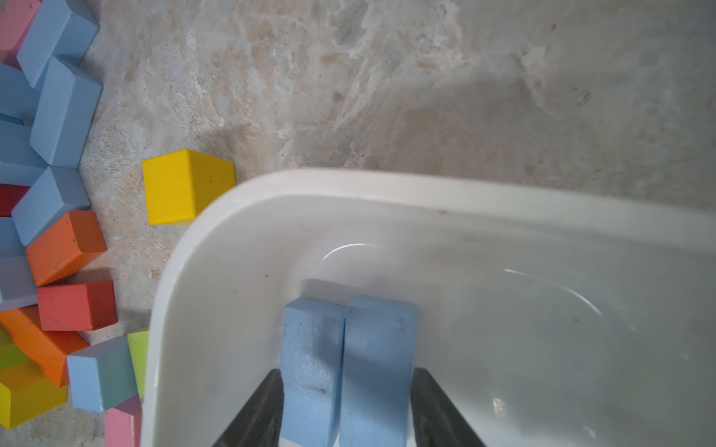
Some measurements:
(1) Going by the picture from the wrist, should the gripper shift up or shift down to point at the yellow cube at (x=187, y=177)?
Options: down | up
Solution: up
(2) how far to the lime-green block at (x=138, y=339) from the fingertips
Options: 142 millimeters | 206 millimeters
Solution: 142 millimeters
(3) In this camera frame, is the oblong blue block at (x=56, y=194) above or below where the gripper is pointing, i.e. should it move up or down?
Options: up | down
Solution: up
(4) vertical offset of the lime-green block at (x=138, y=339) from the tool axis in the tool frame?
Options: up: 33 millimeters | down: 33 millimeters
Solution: down: 33 millimeters
